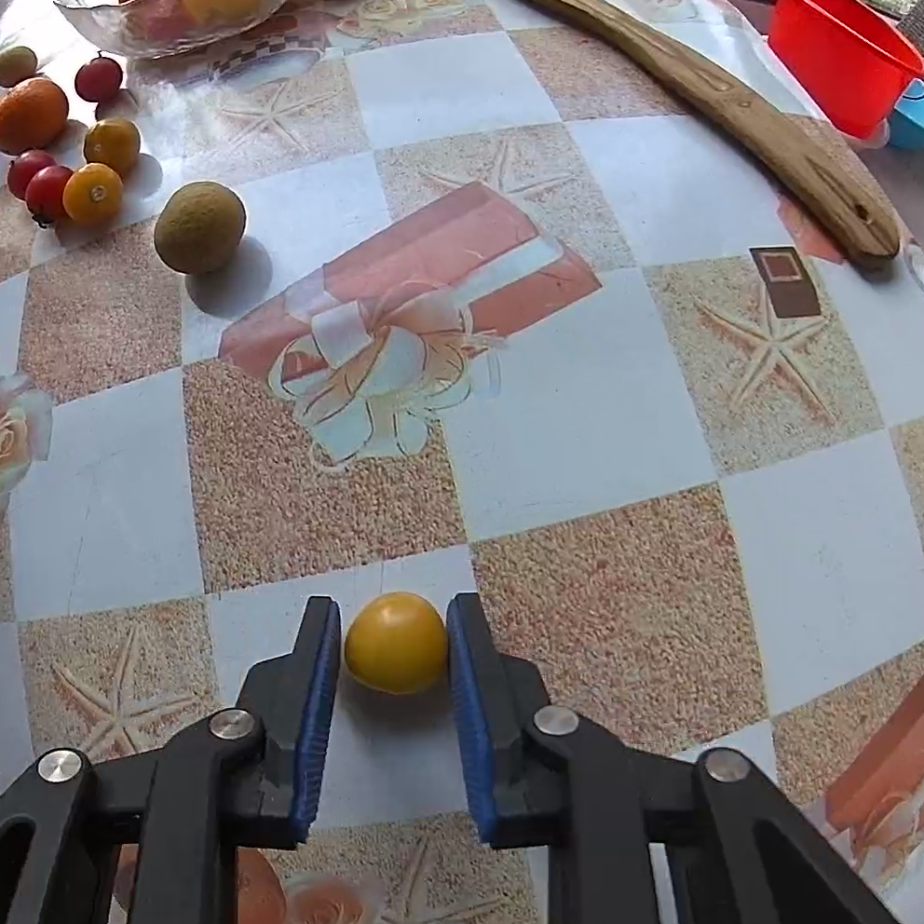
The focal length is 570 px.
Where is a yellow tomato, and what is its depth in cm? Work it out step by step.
Pixel: (395, 640)
Edges: (395, 592), (395, 693)
Size in pixels = 693 - 592 = 101 px
Physical size ~ 2.1 cm
Distance from the camera = focal length * physical size / size in pixels = 570 * 2.1 / 101 = 11.9 cm
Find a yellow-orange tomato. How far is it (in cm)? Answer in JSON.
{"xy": [95, 190], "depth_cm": 15.9}
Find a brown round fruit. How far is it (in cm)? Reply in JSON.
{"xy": [18, 64], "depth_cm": 20.4}
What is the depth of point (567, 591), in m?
0.126
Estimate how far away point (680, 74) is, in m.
0.150
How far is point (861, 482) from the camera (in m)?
0.119
